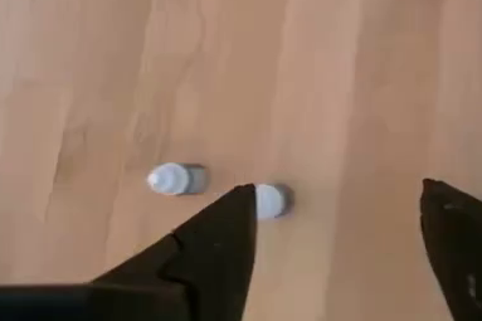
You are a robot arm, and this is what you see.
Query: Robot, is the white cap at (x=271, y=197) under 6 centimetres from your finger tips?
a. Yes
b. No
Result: b
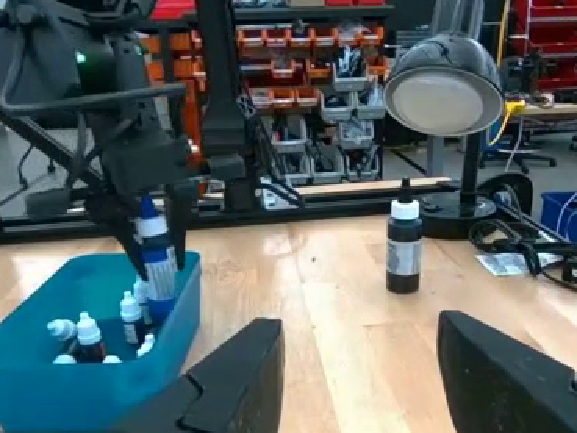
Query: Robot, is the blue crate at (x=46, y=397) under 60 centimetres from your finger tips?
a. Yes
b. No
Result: a
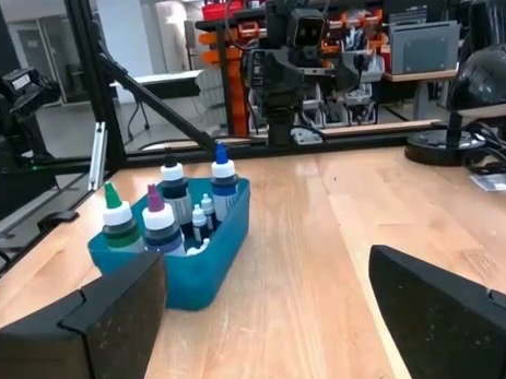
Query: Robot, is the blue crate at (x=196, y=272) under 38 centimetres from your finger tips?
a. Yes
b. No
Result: a
